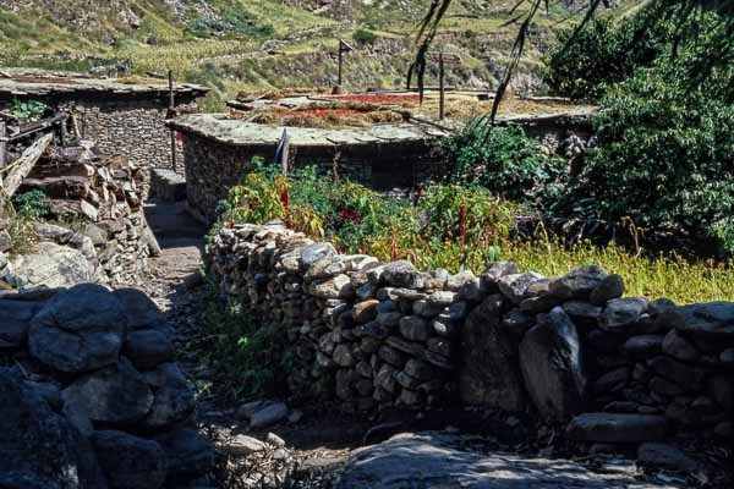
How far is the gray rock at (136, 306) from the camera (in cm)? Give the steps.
Endpoints: (114, 290), (164, 322)
Physical size ≈ 31.4 cm
Size in pixels = sqrt((164 - 114)^2 + (322 - 290)^2) = 59 px
Focal length ≈ 850 px
Depth = focal length * physical size / size in pixels = 850 * 31.4 / 59 = 452.4 cm
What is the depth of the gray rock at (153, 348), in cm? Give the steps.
Endpoints: (124, 348), (175, 348)
Physical size ≈ 25.1 cm
Size in pixels = 175 - 124 = 51 px
Depth = focal length * physical size / size in pixels = 850 * 25.1 / 51 = 418.3 cm
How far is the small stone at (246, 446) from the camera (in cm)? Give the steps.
Endpoints: (226, 445), (266, 445)
Physical size ≈ 28.5 cm
Size in pixels = 266 - 226 = 40 px
Depth = focal length * physical size / size in pixels = 850 * 28.5 / 40 = 605.6 cm
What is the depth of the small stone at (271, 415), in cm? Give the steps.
Endpoints: (249, 423), (287, 407)
Physical size ≈ 33.9 cm
Size in pixels = sqrt((287 - 249)^2 + (423 - 407)^2) = 41 px
Depth = focal length * physical size / size in pixels = 850 * 33.9 / 41 = 702.8 cm
